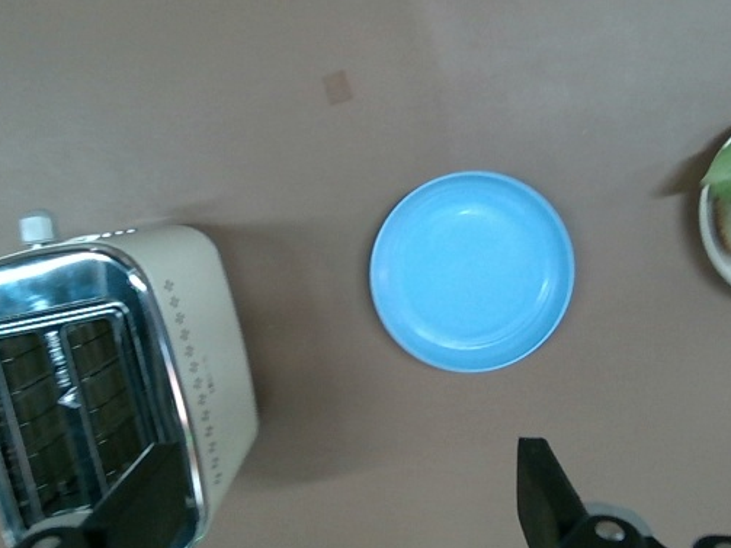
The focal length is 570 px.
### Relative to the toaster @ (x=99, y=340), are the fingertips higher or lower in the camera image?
Lower.

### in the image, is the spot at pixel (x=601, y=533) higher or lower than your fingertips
Lower.

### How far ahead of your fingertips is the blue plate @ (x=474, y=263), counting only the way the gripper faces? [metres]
0.405 metres.

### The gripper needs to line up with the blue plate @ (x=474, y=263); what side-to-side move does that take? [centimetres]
Right 9.5 centimetres.

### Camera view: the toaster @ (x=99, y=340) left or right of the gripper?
Left.

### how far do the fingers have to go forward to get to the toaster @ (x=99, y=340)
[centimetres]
25.5 centimetres.

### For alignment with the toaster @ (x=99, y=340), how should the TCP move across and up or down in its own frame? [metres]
Left 0.209 metres, down 0.038 metres.

